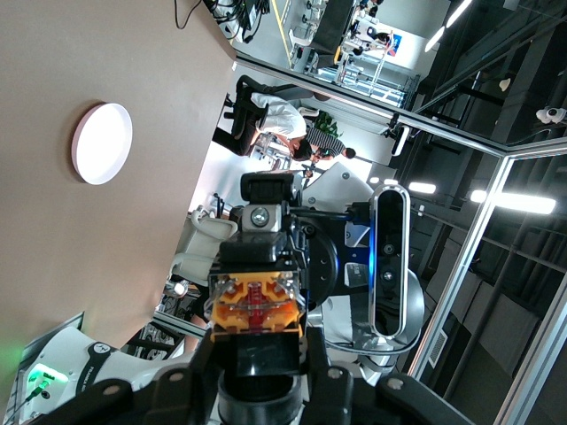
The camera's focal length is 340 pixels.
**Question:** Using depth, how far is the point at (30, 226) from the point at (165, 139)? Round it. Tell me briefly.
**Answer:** I get 20 in.

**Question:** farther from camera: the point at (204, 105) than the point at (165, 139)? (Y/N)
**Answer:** Y

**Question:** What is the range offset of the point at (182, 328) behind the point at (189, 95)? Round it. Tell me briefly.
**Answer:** 17 in.

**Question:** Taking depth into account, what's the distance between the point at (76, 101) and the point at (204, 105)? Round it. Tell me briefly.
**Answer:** About 26 in, straight-line.

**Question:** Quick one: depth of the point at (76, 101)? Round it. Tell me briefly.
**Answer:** I'd estimate 26 in.

